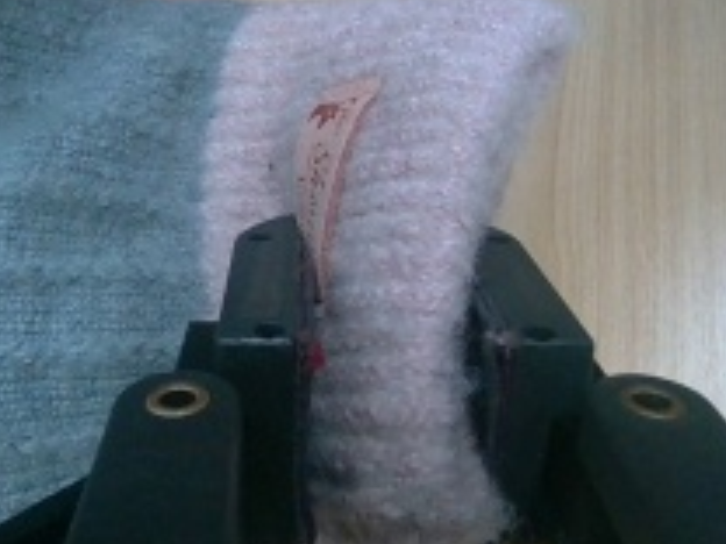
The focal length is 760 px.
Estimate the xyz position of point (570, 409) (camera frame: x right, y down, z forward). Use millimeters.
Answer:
(21, 14, 79)

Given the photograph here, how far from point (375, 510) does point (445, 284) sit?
0.027 meters

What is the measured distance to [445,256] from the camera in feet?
0.304

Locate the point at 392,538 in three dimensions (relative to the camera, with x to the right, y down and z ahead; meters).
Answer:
(0.003, 0.030, 0.086)

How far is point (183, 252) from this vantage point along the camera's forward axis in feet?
0.421

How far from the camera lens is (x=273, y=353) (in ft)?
0.244

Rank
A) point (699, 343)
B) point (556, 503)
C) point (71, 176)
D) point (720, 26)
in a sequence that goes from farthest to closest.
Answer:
point (720, 26) > point (699, 343) > point (71, 176) > point (556, 503)

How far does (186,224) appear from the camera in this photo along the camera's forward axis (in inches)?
5.15

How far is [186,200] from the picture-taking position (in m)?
0.132

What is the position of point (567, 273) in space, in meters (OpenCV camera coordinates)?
(0.059, 0.000, 0.225)

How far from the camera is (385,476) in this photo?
86mm

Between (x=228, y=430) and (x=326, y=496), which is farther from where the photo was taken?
(x=326, y=496)

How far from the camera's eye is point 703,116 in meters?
0.233

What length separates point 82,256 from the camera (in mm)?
119

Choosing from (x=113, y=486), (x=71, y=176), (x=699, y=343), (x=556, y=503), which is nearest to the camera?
(x=113, y=486)

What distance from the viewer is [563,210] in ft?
0.765

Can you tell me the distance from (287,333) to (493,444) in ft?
0.083

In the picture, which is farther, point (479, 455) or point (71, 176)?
point (71, 176)

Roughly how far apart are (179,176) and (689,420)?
9.2 cm

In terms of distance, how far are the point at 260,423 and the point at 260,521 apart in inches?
0.42

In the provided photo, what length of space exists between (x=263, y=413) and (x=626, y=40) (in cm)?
21.7
